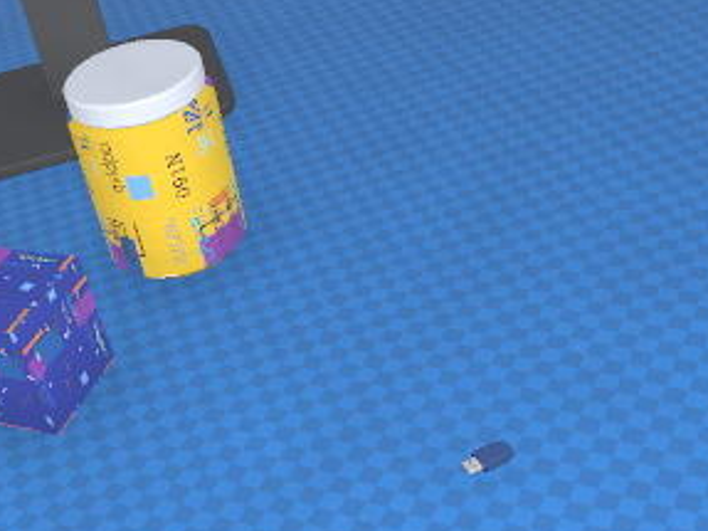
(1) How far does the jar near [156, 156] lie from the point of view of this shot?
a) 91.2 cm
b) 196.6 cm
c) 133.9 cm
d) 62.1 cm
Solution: d) 62.1 cm
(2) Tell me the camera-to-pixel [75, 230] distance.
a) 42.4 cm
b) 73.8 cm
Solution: b) 73.8 cm
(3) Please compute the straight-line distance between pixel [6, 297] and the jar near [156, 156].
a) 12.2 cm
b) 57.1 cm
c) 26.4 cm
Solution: a) 12.2 cm
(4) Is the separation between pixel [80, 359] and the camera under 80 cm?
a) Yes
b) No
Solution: a) Yes
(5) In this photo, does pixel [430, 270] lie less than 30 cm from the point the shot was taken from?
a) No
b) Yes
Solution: a) No
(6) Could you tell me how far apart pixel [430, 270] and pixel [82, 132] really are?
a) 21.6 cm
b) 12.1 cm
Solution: a) 21.6 cm
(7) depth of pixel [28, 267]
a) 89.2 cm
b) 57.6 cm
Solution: b) 57.6 cm
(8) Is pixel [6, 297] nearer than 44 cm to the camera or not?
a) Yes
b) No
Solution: b) No
